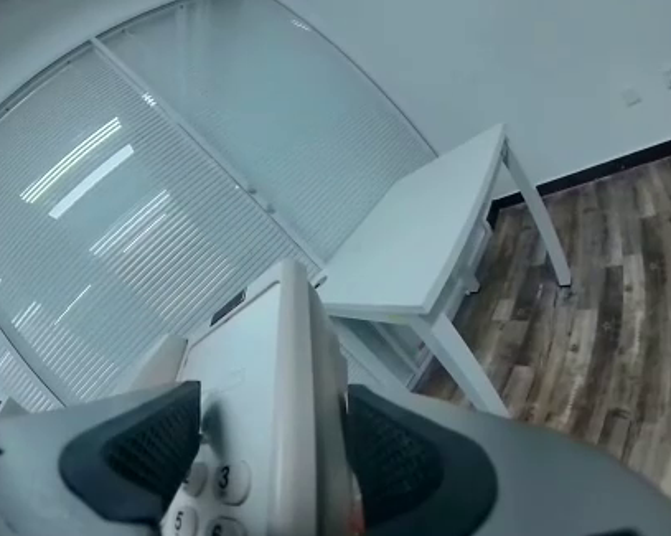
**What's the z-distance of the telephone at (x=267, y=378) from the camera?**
~3.2 inches

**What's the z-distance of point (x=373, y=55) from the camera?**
~47.3 inches

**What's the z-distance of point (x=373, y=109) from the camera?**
~51.2 inches

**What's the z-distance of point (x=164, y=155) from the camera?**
~29.6 inches

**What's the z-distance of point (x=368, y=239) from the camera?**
~34.8 inches

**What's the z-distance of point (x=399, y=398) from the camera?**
~3.1 inches

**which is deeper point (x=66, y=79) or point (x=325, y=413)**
point (x=66, y=79)

